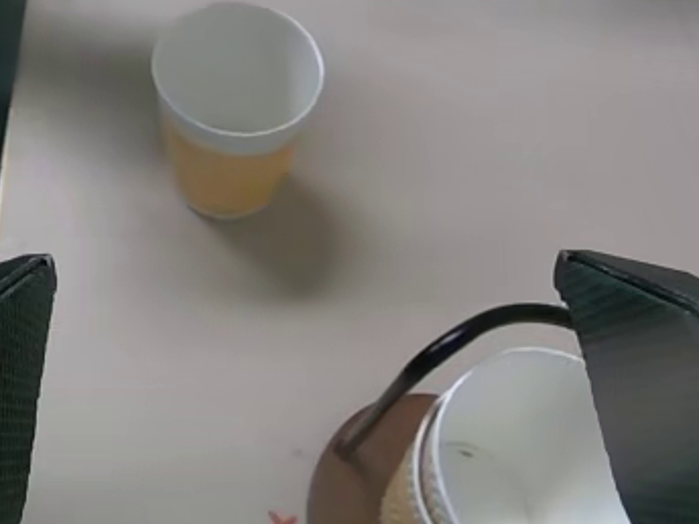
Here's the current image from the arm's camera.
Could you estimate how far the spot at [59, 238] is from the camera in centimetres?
35.3cm
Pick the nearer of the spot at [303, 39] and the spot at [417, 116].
the spot at [303, 39]
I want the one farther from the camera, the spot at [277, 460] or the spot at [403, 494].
the spot at [277, 460]
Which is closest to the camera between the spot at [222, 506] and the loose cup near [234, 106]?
the spot at [222, 506]
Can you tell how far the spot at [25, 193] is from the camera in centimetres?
35.8cm
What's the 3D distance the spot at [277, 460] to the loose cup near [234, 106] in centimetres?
16.4cm
